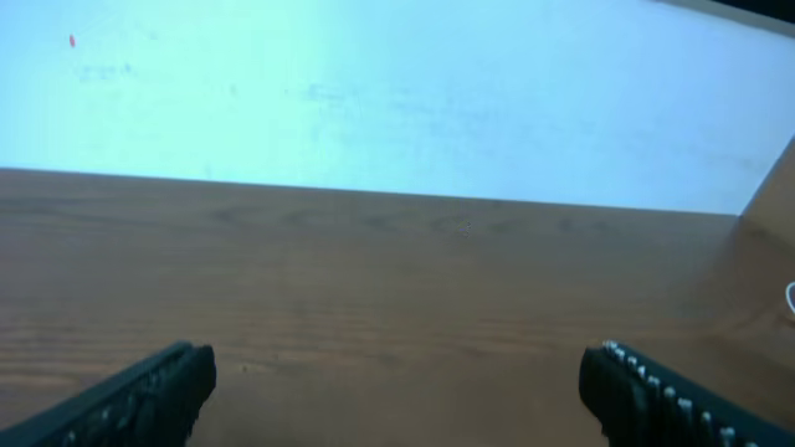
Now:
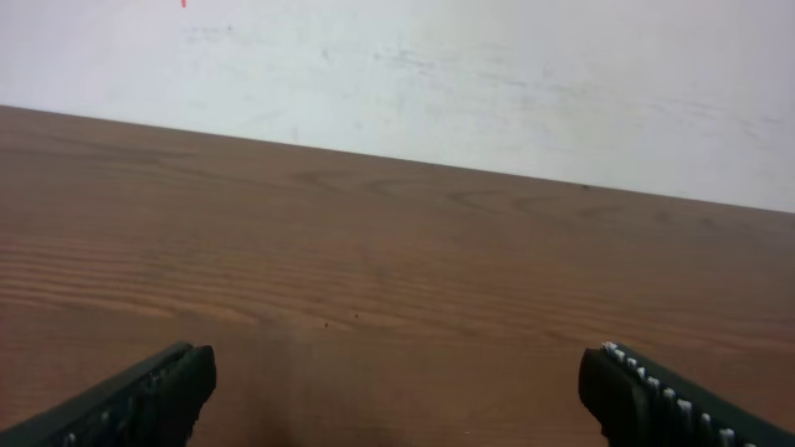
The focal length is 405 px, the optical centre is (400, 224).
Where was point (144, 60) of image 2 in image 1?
[28, 101]
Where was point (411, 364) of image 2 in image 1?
[332, 397]
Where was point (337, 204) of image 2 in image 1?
[254, 241]
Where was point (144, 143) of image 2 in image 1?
[34, 191]
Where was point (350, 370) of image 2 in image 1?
[270, 413]
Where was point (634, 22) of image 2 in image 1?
[522, 53]
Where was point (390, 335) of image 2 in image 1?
[311, 371]
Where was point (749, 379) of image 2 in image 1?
hidden
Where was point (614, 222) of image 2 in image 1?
[522, 234]
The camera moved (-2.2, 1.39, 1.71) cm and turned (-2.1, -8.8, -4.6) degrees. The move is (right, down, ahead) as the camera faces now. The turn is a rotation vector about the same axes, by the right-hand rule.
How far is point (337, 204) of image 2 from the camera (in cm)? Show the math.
In image 1: (254, 241)
Lens distortion: small
Without the rotation = (254, 241) rotated by (2.1, 8.8, 4.6) degrees = (321, 217)
Disparity in x = 321 - 337 = -16 px
Pixels from centre = 321 - 400 = -79 px
Depth = (focal length * move right - pixels from centre * move ahead) / disparity = (405 * (-2.2) - (-79) * 1.71) / (-16) = (-891 - (-135.09)) / (-16) = -755.91 / (-16) = 47.2 cm
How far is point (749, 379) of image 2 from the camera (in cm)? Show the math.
In image 1: hidden, so can't triangulate
Estimated depth ~ 35.0 cm
